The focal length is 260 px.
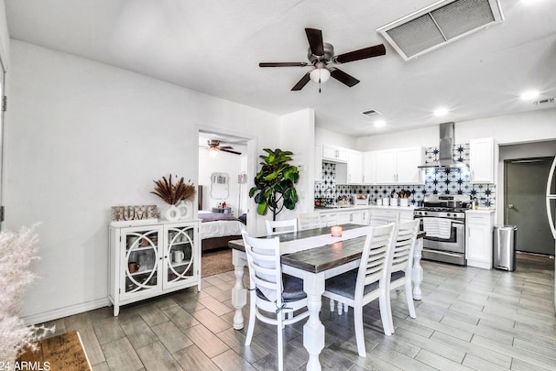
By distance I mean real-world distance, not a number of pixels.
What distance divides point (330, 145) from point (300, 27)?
3.28 metres

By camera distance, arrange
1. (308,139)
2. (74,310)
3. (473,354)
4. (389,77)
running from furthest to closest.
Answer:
(308,139) > (389,77) > (74,310) > (473,354)

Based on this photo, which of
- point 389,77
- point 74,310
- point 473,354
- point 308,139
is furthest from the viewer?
point 308,139

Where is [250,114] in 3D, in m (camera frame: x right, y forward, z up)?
(-0.44, 4.26, 1.13)

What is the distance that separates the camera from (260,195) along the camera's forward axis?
4271 mm

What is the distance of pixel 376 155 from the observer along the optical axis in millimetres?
5886

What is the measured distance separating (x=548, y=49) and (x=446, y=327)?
274 cm

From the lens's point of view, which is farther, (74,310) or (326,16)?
(74,310)

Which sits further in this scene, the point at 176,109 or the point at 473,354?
the point at 176,109

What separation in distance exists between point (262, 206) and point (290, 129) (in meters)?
1.43

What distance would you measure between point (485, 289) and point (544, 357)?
148cm

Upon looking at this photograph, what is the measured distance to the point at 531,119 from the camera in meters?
4.33

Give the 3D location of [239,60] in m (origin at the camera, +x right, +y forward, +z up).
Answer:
(-0.40, 2.75, 1.29)

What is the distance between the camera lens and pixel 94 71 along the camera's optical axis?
2.81 m

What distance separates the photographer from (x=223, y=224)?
5.27 meters

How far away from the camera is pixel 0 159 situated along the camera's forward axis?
2240 mm

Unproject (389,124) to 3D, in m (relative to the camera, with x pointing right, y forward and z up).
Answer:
(2.19, 5.20, 1.20)

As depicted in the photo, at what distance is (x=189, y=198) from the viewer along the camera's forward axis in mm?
3397

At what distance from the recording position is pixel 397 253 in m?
2.41

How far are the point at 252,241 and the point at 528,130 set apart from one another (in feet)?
16.8

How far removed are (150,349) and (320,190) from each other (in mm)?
4311

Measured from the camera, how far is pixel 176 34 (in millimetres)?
2313
